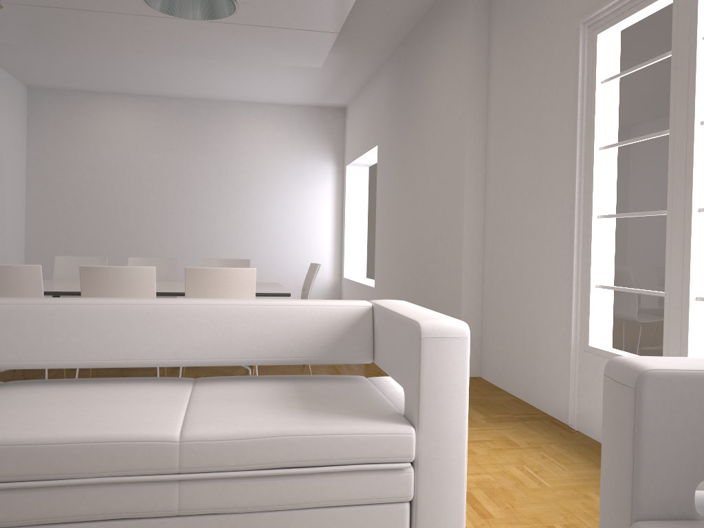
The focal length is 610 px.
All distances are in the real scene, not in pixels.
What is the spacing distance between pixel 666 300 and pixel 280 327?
189cm

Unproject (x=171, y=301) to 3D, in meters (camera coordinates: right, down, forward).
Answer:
(-0.74, 0.21, 2.49)

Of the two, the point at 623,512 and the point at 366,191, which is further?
the point at 366,191

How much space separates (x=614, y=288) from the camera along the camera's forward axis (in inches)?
136

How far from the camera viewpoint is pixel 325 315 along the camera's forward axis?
2.58 meters

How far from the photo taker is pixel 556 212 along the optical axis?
4.01 meters

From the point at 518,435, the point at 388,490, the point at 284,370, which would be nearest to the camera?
the point at 388,490

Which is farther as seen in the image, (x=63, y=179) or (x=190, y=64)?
(x=63, y=179)

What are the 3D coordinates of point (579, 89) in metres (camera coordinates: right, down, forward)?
(1.39, -0.98, 3.71)

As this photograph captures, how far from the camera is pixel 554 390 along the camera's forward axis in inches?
157

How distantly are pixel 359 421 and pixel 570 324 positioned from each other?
7.38ft

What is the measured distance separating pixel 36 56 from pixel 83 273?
5512 millimetres

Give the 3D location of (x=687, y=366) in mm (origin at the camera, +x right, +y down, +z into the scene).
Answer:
(779, 268, 1414)

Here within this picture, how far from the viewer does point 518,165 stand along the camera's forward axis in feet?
15.0

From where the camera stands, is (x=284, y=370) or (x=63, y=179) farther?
(x=63, y=179)

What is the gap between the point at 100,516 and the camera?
1.81 m

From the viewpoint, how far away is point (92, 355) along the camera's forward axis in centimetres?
238

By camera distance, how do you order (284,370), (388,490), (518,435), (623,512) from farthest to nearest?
1. (284,370)
2. (518,435)
3. (388,490)
4. (623,512)

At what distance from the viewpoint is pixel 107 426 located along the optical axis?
1878 mm

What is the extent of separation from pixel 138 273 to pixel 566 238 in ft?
9.11

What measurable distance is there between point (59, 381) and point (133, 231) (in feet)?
26.5

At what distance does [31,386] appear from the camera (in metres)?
2.35

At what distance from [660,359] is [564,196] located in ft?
8.51
